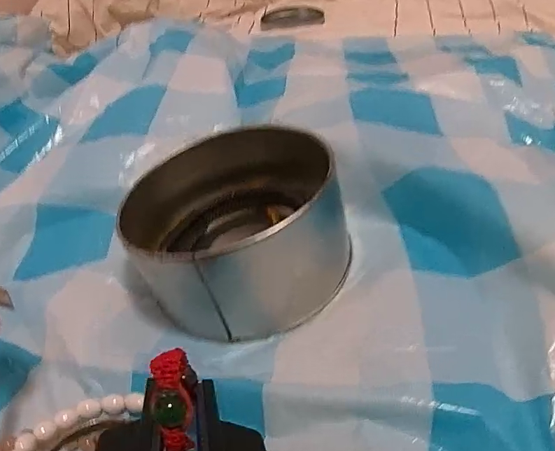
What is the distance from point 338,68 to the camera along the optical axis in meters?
0.396

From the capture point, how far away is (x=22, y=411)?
0.460ft

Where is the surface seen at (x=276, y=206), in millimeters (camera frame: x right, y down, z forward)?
(-1, -10, 224)

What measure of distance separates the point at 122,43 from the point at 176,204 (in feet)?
0.915

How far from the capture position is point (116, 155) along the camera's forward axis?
0.252 m

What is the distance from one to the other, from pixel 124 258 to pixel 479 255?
0.175 meters

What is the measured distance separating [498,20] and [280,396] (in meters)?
0.662

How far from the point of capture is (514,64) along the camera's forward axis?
33.6 centimetres

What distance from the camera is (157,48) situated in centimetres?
35.9

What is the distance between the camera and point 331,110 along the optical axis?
0.265m

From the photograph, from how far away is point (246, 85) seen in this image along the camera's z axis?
39.2 cm

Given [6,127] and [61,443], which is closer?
[61,443]

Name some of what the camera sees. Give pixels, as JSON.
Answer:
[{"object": "red braided bracelet", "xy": [172, 373]}]

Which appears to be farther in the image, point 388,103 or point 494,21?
point 494,21

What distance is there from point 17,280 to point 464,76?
0.346 metres

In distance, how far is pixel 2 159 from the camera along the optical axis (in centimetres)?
29.1

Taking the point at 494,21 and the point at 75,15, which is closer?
the point at 494,21

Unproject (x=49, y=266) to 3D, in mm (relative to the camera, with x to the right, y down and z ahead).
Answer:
(-126, 21, 215)
